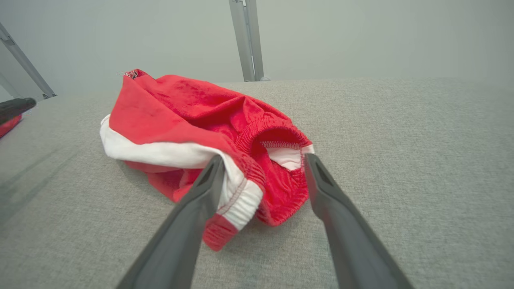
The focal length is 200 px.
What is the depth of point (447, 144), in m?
0.190
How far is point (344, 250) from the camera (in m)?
0.063
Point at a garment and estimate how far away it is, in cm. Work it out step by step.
Position in the image: (181, 121)
Edges: (164, 194), (251, 97)
Span in pixels = sqrt((251 - 164)^2 + (194 - 97)^2) = 130 px
Real span: about 11.6 cm
Distance = focal length * real span / span in pixels = 200 * 11.6 / 130 = 17.8 cm
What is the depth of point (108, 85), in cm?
80.8
